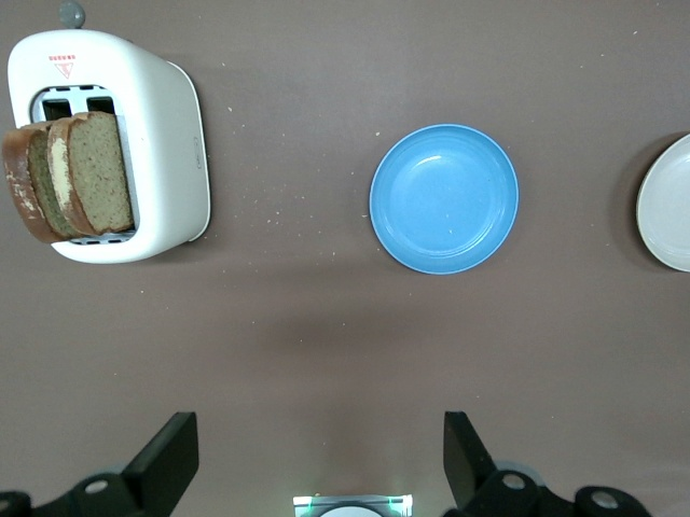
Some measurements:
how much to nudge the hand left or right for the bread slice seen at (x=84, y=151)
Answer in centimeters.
21.5 cm left
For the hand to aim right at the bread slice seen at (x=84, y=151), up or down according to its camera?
Up
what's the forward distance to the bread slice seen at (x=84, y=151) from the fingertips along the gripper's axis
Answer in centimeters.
20.1 cm
